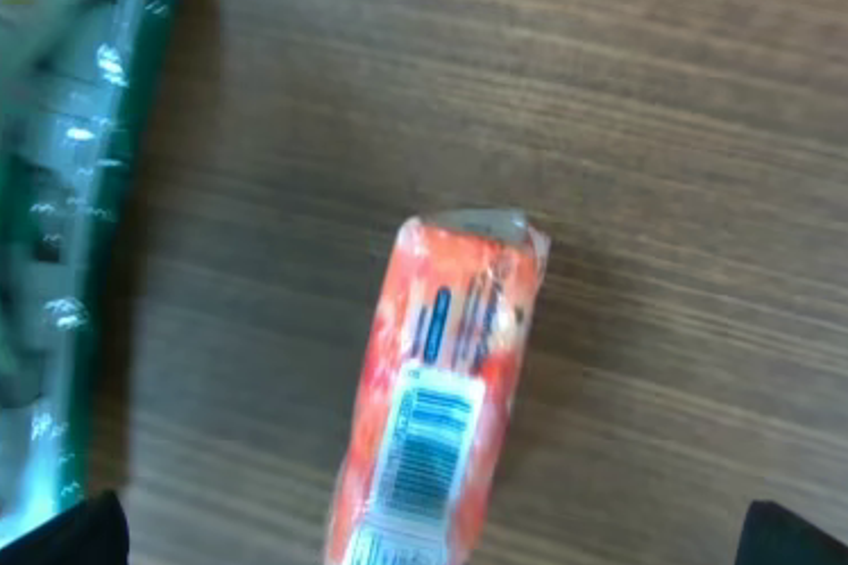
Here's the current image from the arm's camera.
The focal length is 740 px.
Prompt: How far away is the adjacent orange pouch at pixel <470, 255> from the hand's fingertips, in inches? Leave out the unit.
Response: 2.1

